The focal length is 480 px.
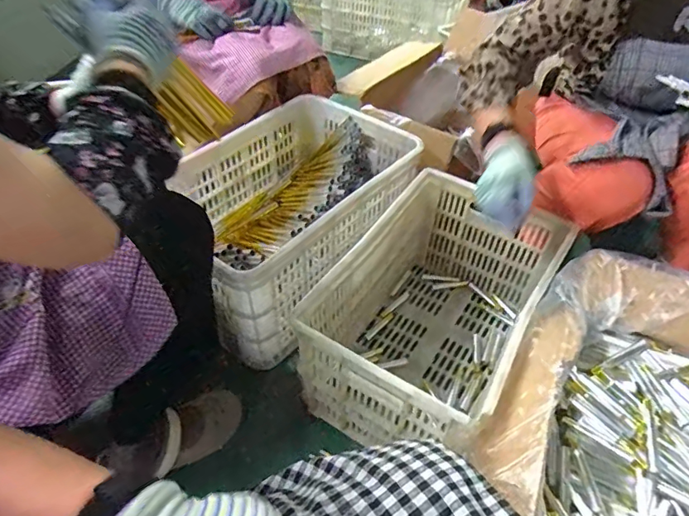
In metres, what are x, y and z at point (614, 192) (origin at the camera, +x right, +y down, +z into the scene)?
(0.447, -0.109, 0.798)

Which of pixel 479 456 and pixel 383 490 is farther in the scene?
pixel 479 456

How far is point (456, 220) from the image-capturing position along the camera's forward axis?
1.025 metres

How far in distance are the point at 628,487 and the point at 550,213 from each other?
0.470 meters

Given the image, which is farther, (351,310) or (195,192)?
(195,192)

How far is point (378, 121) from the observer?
3.550 feet

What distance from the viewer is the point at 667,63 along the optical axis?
2.581 feet

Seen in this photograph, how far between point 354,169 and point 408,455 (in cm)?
71.9

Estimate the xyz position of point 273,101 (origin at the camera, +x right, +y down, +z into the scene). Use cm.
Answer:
(-16.4, -36.4, 111.5)

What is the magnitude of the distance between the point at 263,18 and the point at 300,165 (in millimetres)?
349

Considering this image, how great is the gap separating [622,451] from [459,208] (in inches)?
22.06

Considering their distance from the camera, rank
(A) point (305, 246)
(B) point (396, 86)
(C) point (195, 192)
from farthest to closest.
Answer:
(B) point (396, 86) > (C) point (195, 192) > (A) point (305, 246)

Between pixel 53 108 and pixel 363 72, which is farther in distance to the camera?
pixel 363 72

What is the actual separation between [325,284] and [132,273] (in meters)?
0.279

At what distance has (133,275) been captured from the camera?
1.982 feet

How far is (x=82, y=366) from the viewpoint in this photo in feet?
1.855

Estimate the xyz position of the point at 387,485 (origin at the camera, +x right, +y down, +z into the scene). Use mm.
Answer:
(40, 209, 441)

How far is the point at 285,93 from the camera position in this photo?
1.112 m

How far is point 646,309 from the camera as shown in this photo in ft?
2.269

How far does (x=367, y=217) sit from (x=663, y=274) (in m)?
0.515

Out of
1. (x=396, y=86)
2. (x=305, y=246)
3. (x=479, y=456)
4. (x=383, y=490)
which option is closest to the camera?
(x=383, y=490)

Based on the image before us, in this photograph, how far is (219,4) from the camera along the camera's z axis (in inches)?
45.27

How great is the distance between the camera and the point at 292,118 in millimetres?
1104
